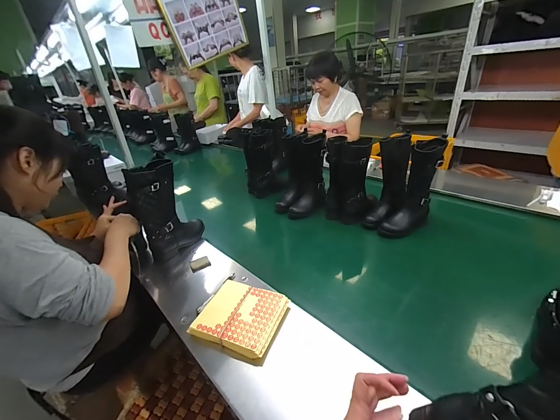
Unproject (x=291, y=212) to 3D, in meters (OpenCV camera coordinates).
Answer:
(0.044, 0.008, 1.024)

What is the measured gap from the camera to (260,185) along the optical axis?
48.41 inches

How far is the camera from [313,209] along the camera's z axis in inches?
41.60

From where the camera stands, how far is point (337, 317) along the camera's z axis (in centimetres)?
60.3

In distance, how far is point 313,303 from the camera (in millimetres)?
636

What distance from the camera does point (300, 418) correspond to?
0.45 meters

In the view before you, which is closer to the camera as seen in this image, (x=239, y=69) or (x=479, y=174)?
(x=479, y=174)

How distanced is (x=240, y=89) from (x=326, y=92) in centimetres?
91.2

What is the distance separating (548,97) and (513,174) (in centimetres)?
64.8

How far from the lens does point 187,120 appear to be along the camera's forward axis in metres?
2.12

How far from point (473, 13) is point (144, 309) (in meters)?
2.62

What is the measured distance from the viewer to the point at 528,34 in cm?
181.7

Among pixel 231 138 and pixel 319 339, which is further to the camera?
pixel 231 138

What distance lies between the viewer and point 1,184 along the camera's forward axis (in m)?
0.57

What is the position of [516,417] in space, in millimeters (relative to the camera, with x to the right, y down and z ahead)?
(216, 190, 233)

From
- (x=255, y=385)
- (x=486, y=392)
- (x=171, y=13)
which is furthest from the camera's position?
(x=171, y=13)

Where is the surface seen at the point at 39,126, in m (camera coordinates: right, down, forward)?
(-0.609, -0.210, 0.644)

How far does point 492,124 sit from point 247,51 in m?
2.12

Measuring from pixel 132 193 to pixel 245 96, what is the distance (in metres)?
1.68

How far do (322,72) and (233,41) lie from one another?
538 mm

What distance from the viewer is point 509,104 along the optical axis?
1955 millimetres

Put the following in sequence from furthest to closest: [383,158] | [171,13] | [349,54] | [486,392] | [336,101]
[349,54]
[336,101]
[171,13]
[383,158]
[486,392]

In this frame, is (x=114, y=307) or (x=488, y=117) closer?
(x=114, y=307)
